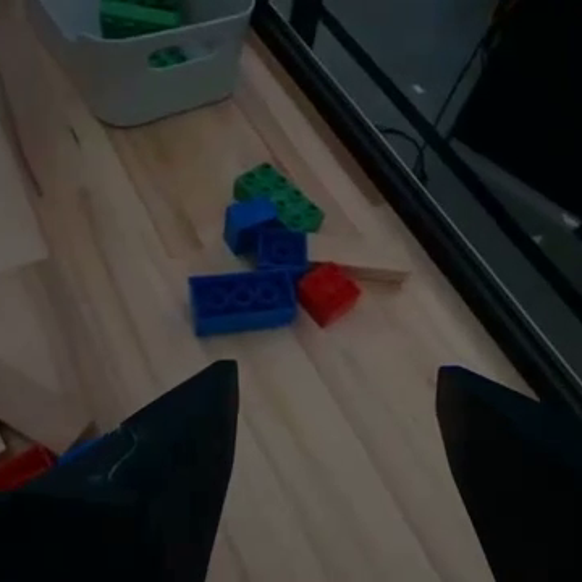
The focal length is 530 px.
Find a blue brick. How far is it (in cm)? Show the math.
Pixel: (244, 301)
Opposite edges: (191, 307), (295, 298)
Apparent size = √((295 − 191)² + (307 − 298)²) = 104 px
Actual size ≈ 6.6 cm
Distance from the camera = focal length × actual size ÷ apparent size = 530 × 6.6 ÷ 104 = 33.6 cm
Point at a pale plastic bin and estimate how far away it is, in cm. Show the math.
Pixel: (136, 94)
Opposite edges: (59, 63), (238, 63)
Apparent size = 238 − 59 = 179 px
Actual size ≈ 14.0 cm
Distance from the camera = focal length × actual size ÷ apparent size = 530 × 14.0 ÷ 179 = 41.5 cm
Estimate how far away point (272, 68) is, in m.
0.490
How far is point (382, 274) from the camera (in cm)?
37.6
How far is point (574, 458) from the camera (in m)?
0.066
